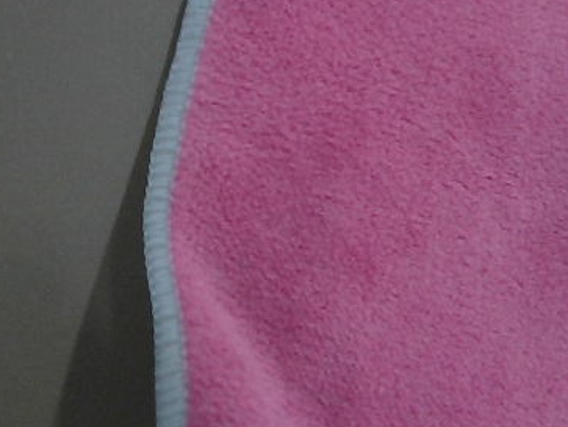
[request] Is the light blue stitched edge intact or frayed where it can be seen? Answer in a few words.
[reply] It looks intact
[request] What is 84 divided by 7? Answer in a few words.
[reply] Twelve
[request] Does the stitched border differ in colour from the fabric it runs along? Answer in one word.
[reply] Yes
[request] depth from camera for the towel near column 485, row 172
Measure in inches. No need to be exact. Digits only.
[reply] 8
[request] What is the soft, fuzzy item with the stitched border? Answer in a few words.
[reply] A pink cloth
